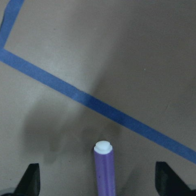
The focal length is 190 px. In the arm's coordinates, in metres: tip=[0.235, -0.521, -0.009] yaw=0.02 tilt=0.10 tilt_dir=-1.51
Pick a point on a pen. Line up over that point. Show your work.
Pen: pixel (105, 169)
Spot straight below the gripper: (96, 166)
Gap right in the picture ≈ 0.007 m
Gap up in the picture ≈ 0.001 m
Picture right, in the arm's axes = (cos(yaw), sin(yaw)) = (cos(0.02), sin(0.02)) = (1.000, 0.020)
Picture up, in the arm's axes = (-sin(yaw), cos(yaw)) = (-0.020, 1.000)
Move = gap right × picture right + gap up × picture up = 0.007 × (1.000, 0.020) + 0.001 × (-0.020, 1.000) = (0.007, 0.001) m
Goal = tip + move = (0.235, -0.521) + (0.007, 0.001) = (0.242, -0.520) m
Distance to move = √(0.007² + 0.001²) = 0.007 m
Lined up to begin with (within 0.02 m)? 0.007 < 0.02, so yes
